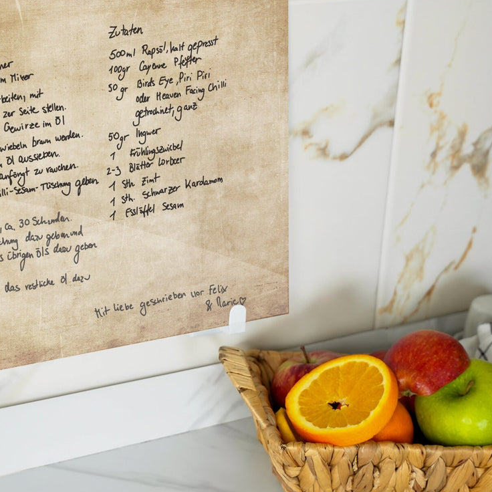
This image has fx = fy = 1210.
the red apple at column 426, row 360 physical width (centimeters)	6
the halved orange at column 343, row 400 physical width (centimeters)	8
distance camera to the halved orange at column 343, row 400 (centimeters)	89
